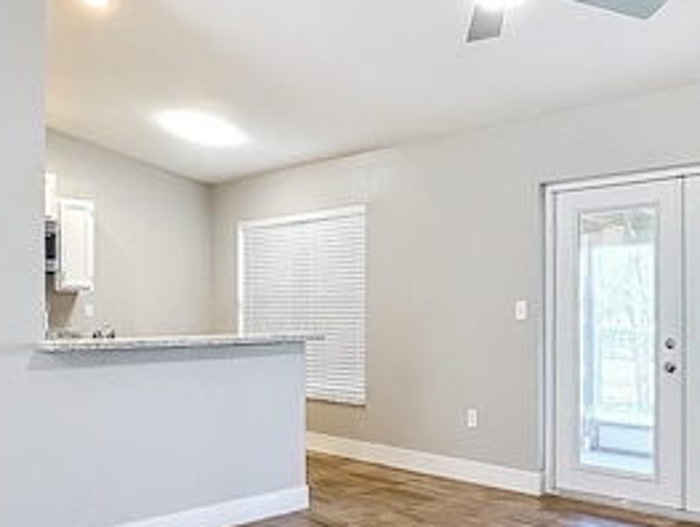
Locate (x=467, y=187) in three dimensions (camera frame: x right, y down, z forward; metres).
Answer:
(0.84, -0.52, 5.35)

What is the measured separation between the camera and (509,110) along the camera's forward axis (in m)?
4.88

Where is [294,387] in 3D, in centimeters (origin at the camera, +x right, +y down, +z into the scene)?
(-29, 74, 463)

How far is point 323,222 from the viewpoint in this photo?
21.6 feet

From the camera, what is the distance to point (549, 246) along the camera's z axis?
4.85 metres

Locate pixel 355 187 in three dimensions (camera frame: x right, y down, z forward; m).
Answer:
(0.09, -0.59, 6.26)

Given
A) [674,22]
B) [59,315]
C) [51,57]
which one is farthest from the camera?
[59,315]

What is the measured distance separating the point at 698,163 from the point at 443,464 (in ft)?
8.92

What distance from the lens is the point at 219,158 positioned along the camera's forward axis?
6.93 metres

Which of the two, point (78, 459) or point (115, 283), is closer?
point (78, 459)

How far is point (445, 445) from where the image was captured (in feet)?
17.7

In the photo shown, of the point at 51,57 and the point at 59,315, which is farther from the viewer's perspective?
the point at 59,315

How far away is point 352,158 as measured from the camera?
6.29 m

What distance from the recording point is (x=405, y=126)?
5.45 meters

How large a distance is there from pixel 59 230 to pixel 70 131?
0.90 meters

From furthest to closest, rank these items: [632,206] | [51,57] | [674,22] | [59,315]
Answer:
[59,315] > [51,57] > [632,206] > [674,22]

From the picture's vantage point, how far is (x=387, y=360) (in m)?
5.90

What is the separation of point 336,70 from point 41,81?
5.36 feet

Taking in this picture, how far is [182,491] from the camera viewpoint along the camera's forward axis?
416 cm

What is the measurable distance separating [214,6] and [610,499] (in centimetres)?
358

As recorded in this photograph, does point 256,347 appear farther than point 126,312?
No

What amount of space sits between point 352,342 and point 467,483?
5.19ft

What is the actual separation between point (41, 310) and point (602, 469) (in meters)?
3.19
